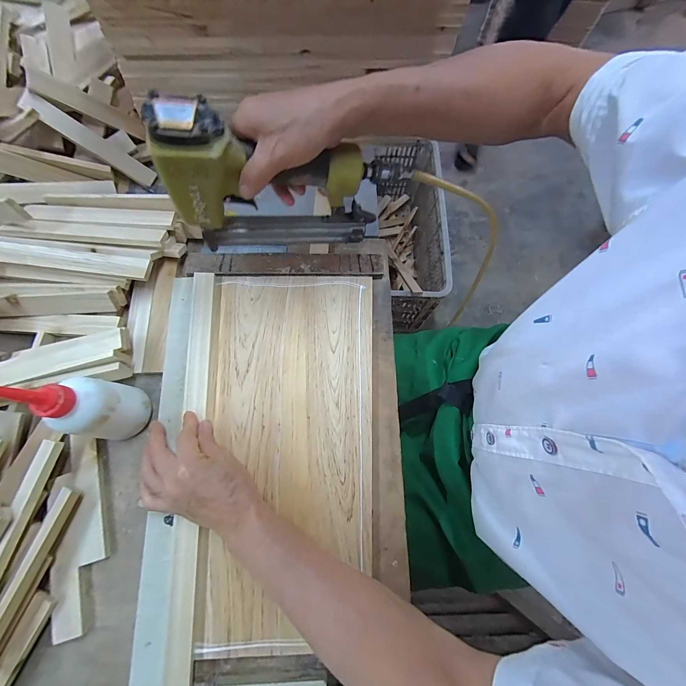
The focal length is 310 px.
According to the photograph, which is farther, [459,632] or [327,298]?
[459,632]

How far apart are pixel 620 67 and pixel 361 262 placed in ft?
0.978

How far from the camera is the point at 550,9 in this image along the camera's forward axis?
0.938 m

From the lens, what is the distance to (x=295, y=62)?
16.05 inches

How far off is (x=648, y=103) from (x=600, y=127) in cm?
2.8

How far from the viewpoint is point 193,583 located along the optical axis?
1.067 ft

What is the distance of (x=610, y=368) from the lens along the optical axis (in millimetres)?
194

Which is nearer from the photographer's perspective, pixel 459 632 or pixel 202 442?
pixel 202 442

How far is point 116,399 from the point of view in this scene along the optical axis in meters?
0.324

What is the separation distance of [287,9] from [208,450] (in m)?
0.504

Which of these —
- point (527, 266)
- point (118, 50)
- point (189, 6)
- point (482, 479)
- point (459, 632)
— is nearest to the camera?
point (482, 479)

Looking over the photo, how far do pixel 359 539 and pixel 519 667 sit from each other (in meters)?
0.172

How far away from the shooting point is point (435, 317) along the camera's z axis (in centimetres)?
121.6

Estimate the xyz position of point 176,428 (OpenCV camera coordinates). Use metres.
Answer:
(-0.194, 0.100, 0.363)

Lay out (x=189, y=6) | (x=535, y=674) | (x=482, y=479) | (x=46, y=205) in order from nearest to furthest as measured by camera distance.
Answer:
(x=535, y=674) < (x=482, y=479) < (x=189, y=6) < (x=46, y=205)

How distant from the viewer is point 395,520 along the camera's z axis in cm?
36.2

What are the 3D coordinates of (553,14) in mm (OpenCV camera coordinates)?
(648, -1008, 955)

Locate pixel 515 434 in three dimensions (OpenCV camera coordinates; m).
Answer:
(0.146, 0.078, 0.264)

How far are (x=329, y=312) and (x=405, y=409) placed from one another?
194mm

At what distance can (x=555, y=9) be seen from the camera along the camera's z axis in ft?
3.105

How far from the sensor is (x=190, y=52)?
1.286 feet

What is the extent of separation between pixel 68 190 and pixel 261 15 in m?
0.345

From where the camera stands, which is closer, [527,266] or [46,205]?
[46,205]
